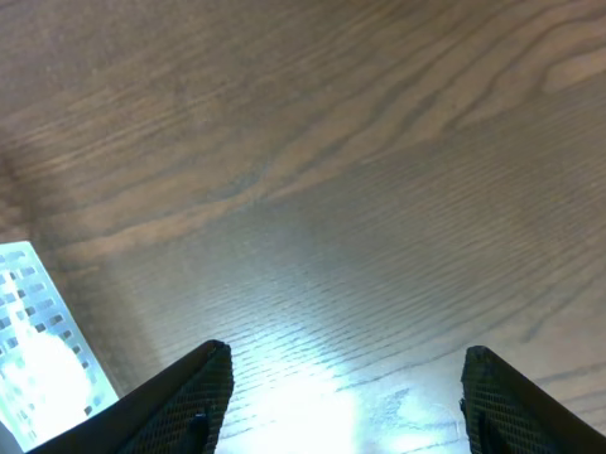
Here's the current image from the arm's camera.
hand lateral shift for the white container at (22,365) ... 0.207 m to the left
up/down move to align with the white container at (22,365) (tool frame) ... 0.118 m down
